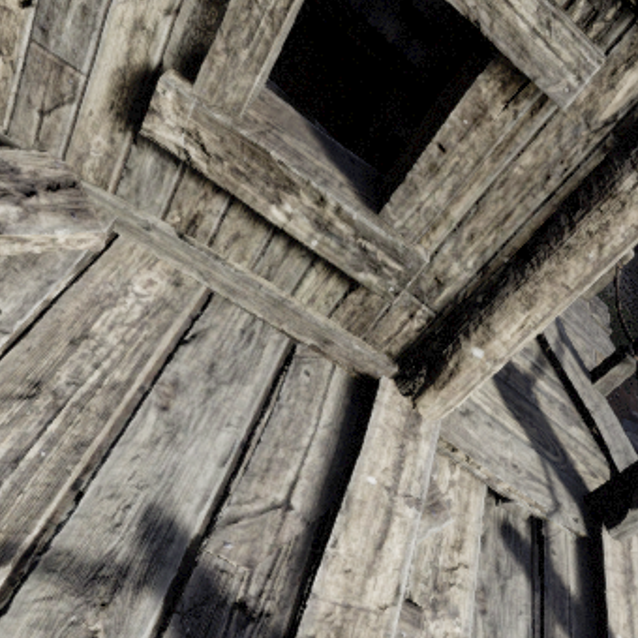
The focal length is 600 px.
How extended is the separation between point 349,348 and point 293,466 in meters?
0.78

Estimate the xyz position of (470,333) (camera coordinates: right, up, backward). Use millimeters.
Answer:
(816, -80, -3120)

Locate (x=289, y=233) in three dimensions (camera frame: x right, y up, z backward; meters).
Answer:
(-0.11, 0.40, -3.01)

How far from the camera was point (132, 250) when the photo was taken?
3.28 meters

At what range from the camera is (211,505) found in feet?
8.87

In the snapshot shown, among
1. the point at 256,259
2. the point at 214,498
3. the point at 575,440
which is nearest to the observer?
the point at 214,498

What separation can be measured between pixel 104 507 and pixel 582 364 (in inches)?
179

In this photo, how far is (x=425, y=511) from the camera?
3272mm

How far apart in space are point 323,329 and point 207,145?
1.12 meters

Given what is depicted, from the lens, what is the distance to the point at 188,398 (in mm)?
2950

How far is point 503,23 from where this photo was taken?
2215 mm

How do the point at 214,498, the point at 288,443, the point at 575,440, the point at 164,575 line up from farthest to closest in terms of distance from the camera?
the point at 575,440, the point at 288,443, the point at 214,498, the point at 164,575

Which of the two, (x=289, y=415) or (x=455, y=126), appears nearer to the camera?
(x=455, y=126)

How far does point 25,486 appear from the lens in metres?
2.38

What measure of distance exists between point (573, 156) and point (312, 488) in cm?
199

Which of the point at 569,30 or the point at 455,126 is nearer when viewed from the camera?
the point at 569,30

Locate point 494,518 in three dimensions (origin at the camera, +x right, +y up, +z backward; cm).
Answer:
(121, -138, -388)

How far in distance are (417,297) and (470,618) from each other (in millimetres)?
1882

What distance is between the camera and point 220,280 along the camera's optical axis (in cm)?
335

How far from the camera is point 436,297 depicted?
3.17 metres

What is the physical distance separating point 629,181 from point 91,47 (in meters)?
2.32

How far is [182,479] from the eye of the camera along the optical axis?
2707 mm

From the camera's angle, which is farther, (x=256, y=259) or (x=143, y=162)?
(x=256, y=259)
